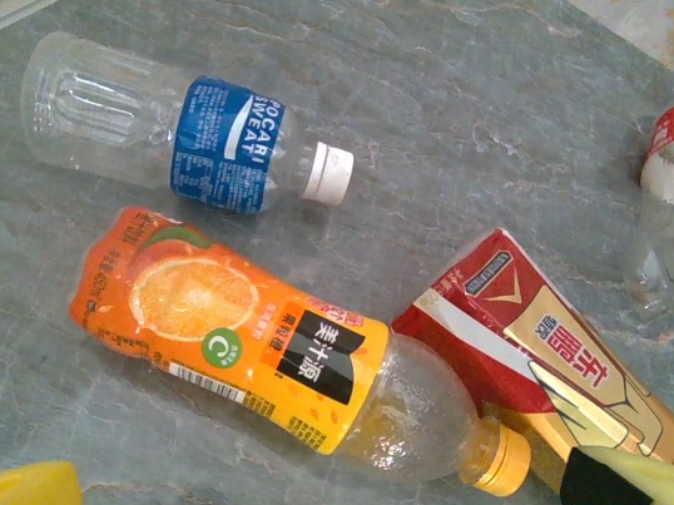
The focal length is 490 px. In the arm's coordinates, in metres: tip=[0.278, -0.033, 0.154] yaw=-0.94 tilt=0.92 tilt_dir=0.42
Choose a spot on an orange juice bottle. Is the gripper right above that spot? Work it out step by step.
Orange juice bottle: pixel (257, 354)
Where the gripper would land: (236, 503)
Gap right in the picture ≈ -0.001 m
Gap up in the picture ≈ 0.051 m
Picture right, in the arm's axes = (cos(yaw), sin(yaw)) = (cos(-0.94), sin(-0.94)) = (0.590, -0.808)
Picture up, in the arm's axes = (-sin(yaw), cos(yaw)) = (0.808, 0.590)
Move = gap right * picture right + gap up * picture up = -0.001 * (0.590, -0.808) + 0.051 * (0.808, 0.590) = (0.041, 0.031) m
Goal = tip + move = (0.278, -0.033) + (0.041, 0.031) = (0.319, -0.002) m
Length of the move = sqrt(0.041^2 + 0.031^2) = 0.051 m
Lined up (within 0.02 m)? 0.051 >= 0.02, so no
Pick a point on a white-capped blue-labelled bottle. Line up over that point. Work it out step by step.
White-capped blue-labelled bottle: pixel (194, 128)
Where the gripper would land: (236, 503)
Gap right in the picture ≈ -0.036 m
Gap up in the picture ≈ 0.159 m
Picture right, in the arm's axes = (cos(yaw), sin(yaw)) = (cos(-0.94), sin(-0.94)) = (0.590, -0.808)
Picture up, in the arm's axes = (-sin(yaw), cos(yaw)) = (0.808, 0.590)
Move = gap right * picture right + gap up * picture up = -0.036 * (0.590, -0.808) + 0.159 * (0.808, 0.590) = (0.107, 0.123) m
Goal = tip + move = (0.278, -0.033) + (0.107, 0.123) = (0.385, 0.090) m
Length of the move = sqrt(0.107^2 + 0.123^2) = 0.163 m
Lined up before moving (within 0.02 m)? 0.163 >= 0.02, so no
